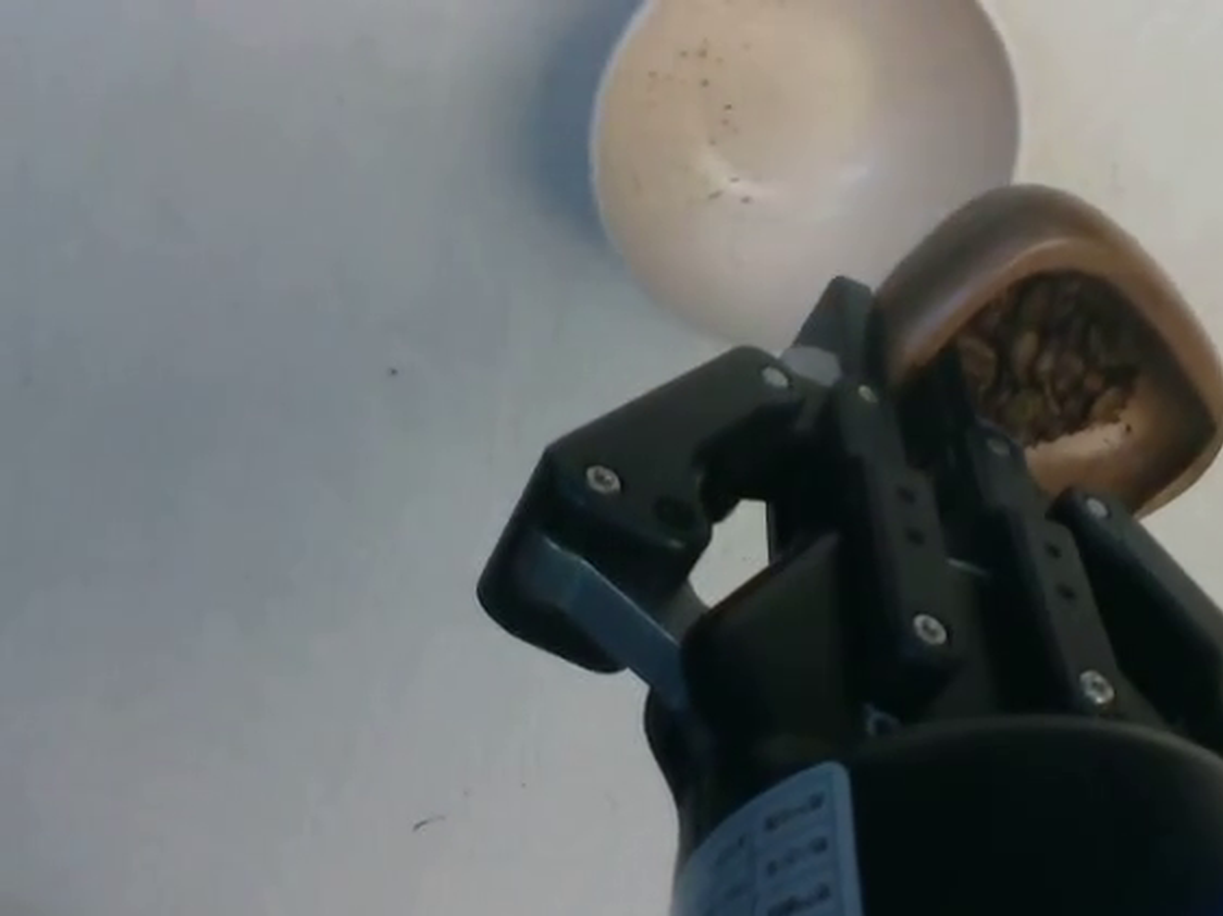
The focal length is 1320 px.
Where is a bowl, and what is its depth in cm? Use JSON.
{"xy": [780, 142], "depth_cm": 40.8}
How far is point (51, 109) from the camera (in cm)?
38.6
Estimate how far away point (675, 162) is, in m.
0.403
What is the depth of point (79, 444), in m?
0.450
